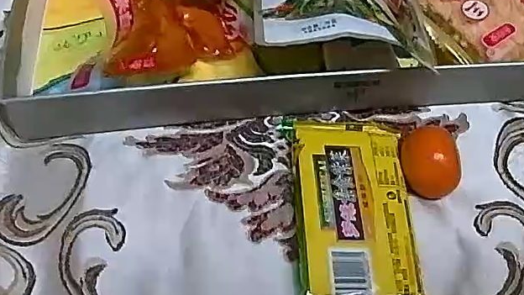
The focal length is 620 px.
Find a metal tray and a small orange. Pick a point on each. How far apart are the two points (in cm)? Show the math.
Metal tray: pixel (306, 103), depth ≈ 31.6 cm
Small orange: pixel (432, 160), depth ≈ 27.4 cm
Gap across the image ≈ 6.1 cm
Depth gap = 31.6 − 27.4 = 4.2 cm
Distance = √(gap across the image² + depth gap²) = √(6.1² + 4.2²) = 7.4 cm
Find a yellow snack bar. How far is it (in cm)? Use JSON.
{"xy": [357, 226], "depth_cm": 25.9}
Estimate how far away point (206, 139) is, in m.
0.314
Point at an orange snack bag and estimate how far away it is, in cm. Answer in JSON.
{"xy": [173, 26], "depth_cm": 32.7}
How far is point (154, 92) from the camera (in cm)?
30.7
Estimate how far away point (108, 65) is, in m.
0.324
